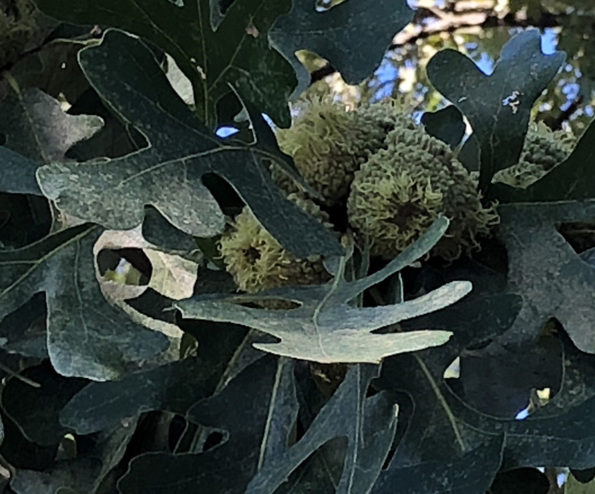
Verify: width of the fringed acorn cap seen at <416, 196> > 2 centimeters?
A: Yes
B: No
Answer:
A
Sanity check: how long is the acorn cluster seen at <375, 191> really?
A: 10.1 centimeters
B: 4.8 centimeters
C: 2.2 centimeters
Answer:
A
